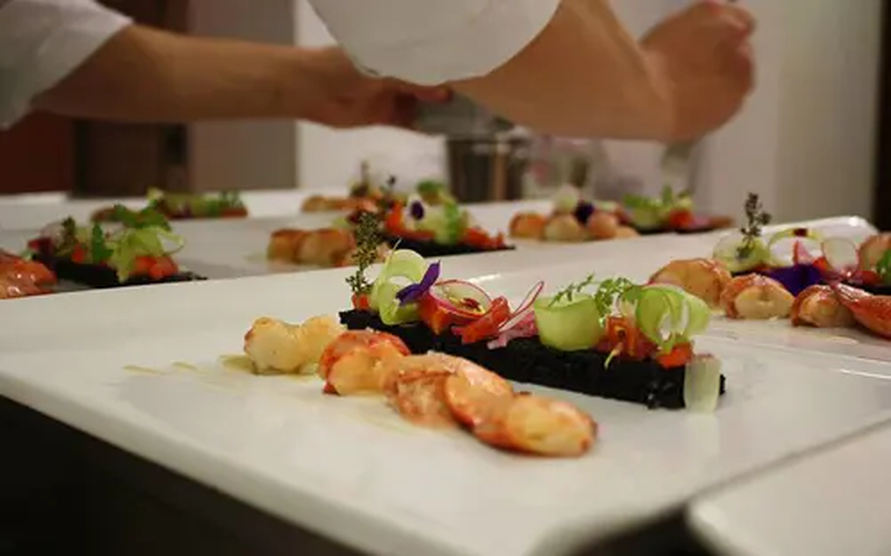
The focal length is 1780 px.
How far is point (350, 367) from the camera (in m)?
0.62
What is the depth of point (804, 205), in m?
2.13
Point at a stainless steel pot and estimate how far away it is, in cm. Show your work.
Location: (487, 168)
Opposite edges: (449, 170), (528, 164)
Span in pixels = √((528 - 449)² + (170 - 164)²) = 79 px
True span ≈ 7.9 cm
Depth = focal length × true span / span in pixels = 1780 × 7.9 / 79 = 178.0 cm
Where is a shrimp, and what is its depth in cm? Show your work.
Location: (539, 428)
Opposite edges: (474, 428), (596, 432)
Span in pixels = √((596 - 474)² + (432 - 428)²) = 122 px
True span ≈ 3.7 cm
Depth = focal length × true span / span in pixels = 1780 × 3.7 / 122 = 54.0 cm
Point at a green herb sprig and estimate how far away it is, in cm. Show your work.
Location: (366, 252)
Opposite edges: (357, 294), (371, 212)
Span in pixels = √((371 - 357)² + (294 - 212)²) = 83 px
True span ≈ 3.4 cm
Depth = focal length × true span / span in pixels = 1780 × 3.4 / 83 = 72.9 cm
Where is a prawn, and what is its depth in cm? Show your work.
Location: (289, 344)
Opposite edges: (245, 353), (343, 330)
Span in pixels = √((343 - 245)² + (353 - 330)²) = 101 px
True span ≈ 3.7 cm
Depth = focal length × true span / span in pixels = 1780 × 3.7 / 101 = 65.2 cm
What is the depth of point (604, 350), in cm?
62.9
